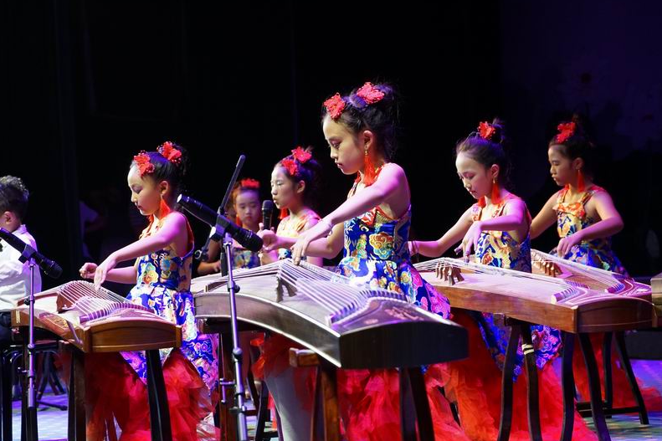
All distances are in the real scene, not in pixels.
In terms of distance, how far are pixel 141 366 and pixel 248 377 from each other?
3.54 m

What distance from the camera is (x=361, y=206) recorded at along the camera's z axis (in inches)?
229

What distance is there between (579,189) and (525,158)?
6.05 m

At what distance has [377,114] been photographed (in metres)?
6.61

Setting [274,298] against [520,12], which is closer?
[274,298]

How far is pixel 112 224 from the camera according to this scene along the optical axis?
14.8 m

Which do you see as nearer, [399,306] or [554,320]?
[399,306]

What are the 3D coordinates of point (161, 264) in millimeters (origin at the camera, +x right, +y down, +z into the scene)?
(-745, 195, 8105)

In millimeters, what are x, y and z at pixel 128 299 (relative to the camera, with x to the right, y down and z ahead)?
(-839, 329, 7652)

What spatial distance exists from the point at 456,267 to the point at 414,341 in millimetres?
3405

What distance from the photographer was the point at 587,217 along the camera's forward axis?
10.7 meters

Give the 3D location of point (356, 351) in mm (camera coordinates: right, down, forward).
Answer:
(56, 292, 4107)

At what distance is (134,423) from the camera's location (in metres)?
7.41

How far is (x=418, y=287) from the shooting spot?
6.43m

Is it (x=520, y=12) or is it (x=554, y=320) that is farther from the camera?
(x=520, y=12)

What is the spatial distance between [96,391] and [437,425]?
1562 millimetres

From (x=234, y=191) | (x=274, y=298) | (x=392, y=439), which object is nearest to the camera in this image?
(x=274, y=298)

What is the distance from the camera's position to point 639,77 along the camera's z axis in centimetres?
1545

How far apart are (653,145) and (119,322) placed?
9.65 meters

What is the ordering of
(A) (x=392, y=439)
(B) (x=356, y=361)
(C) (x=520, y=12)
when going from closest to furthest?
(B) (x=356, y=361) → (A) (x=392, y=439) → (C) (x=520, y=12)

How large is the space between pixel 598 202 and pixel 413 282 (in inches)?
173

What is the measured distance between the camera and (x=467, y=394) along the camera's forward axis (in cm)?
845

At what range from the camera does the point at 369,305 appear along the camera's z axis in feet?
14.9
